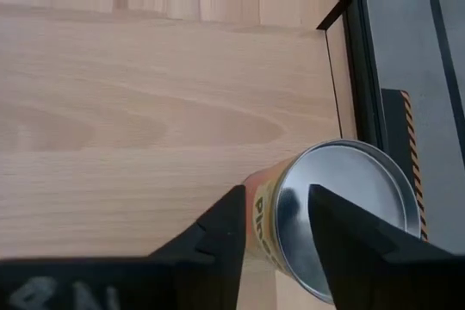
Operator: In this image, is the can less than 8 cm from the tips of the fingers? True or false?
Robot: True.
